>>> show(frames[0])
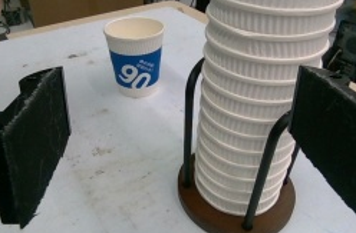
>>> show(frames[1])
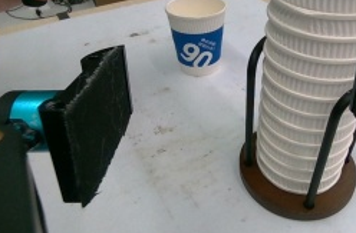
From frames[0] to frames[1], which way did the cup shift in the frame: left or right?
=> Right.
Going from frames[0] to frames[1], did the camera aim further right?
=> No.
